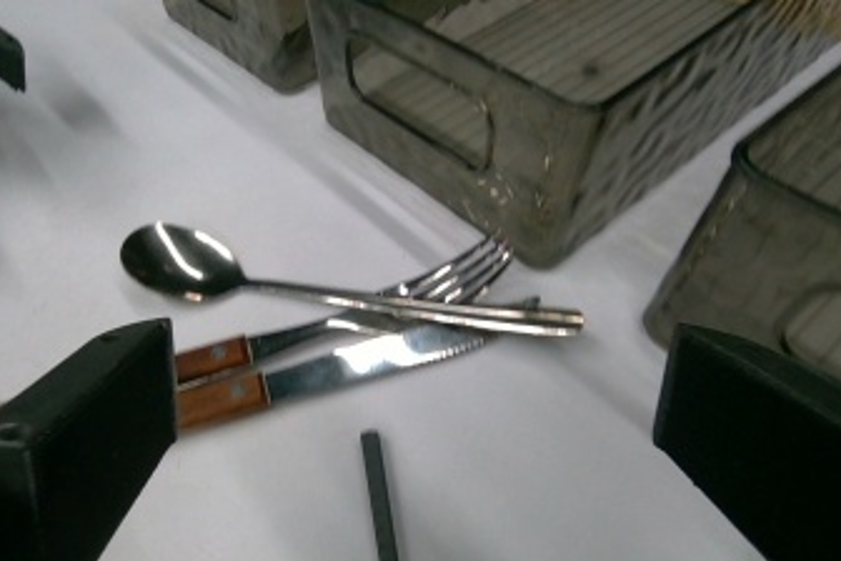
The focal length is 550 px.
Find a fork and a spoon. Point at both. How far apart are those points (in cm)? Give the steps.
Fork: at (459, 281), depth ~ 21.2 cm
Spoon: at (181, 264), depth ~ 22.6 cm
Offset across the image ~ 11.3 cm
Depth offset = 22.6 - 21.2 = 1.4 cm
Straight-line distance = sqrt(offset across the image**2 + depth offset**2) = sqrt(11.3**2 + 1.4**2) = 11.4 cm
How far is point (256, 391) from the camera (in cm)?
18.8
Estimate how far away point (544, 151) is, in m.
0.177
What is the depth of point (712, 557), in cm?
15.3
